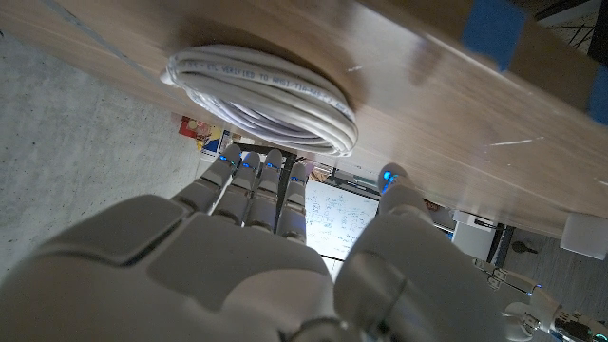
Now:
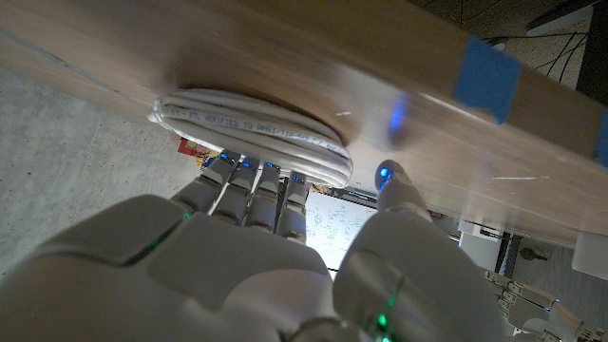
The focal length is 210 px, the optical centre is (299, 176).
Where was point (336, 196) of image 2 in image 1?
[335, 185]
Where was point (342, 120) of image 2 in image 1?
[352, 77]
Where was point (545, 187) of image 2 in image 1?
[540, 152]
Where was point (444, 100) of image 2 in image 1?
[451, 44]
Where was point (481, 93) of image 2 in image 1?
[486, 40]
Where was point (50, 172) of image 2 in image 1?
[54, 143]
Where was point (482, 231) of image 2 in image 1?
[476, 221]
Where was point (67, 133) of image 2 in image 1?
[70, 105]
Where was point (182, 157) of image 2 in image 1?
[183, 139]
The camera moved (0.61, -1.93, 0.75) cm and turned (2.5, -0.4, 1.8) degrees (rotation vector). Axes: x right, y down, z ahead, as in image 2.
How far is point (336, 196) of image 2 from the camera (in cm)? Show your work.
In image 1: (335, 185)
Lens distortion: small
Corrected for the turn = (335, 185) rotated by (-2.5, 0.4, -1.8) degrees = (337, 193)
Disparity in y = 193 − 196 = -3 px, too small to triangulate
Depth by eye ≈ 247.9 cm
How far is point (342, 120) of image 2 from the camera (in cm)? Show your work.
In image 1: (352, 77)
Lens distortion: small, but non-square pixels can throw off triangulation
Depth by eye ≈ 11.6 cm
